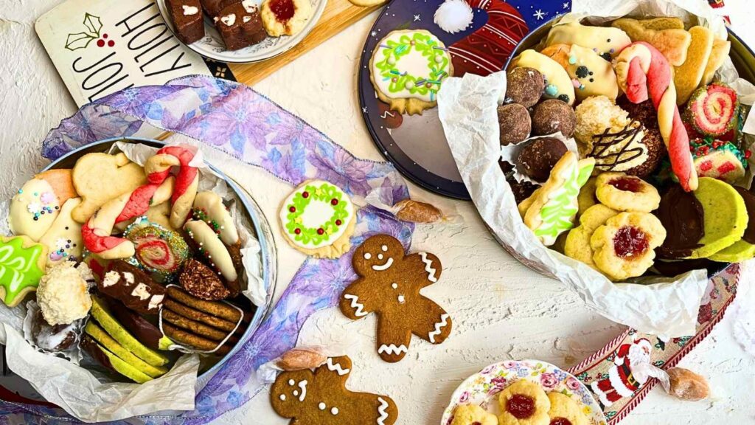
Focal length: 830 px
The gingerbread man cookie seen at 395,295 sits 61 cm from the camera.
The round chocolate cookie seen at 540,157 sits 54 cm from the camera.
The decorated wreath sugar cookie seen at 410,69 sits 62 cm from the camera.
